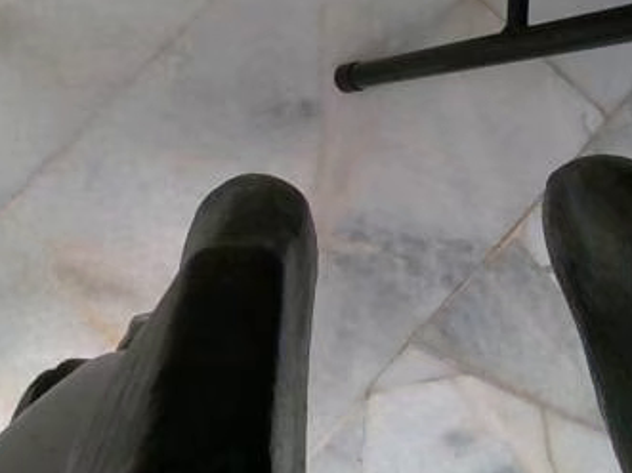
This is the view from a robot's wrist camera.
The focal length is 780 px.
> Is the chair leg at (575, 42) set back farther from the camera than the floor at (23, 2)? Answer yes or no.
No
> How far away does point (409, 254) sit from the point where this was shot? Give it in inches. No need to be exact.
About 26 in
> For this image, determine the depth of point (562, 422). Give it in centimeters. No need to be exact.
About 68 cm
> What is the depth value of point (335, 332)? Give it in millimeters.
About 672 mm
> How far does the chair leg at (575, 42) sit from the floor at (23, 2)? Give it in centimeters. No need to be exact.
About 45 cm
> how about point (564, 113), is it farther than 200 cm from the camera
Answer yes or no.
No
